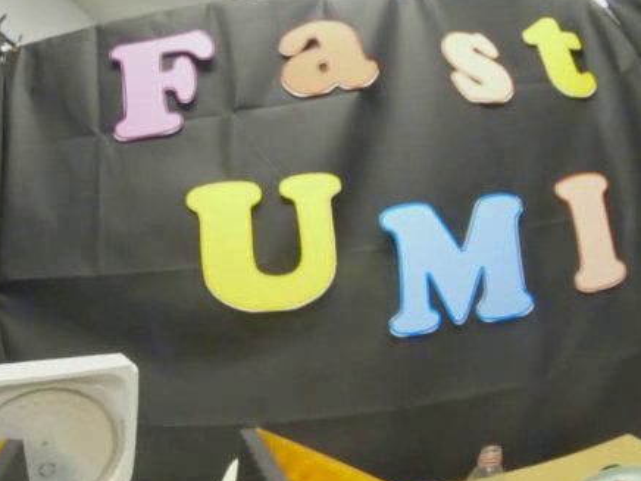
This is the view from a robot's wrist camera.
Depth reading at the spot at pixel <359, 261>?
1.048 metres

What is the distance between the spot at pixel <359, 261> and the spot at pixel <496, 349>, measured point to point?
0.405 metres

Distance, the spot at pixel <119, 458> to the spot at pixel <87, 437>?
0.070 metres

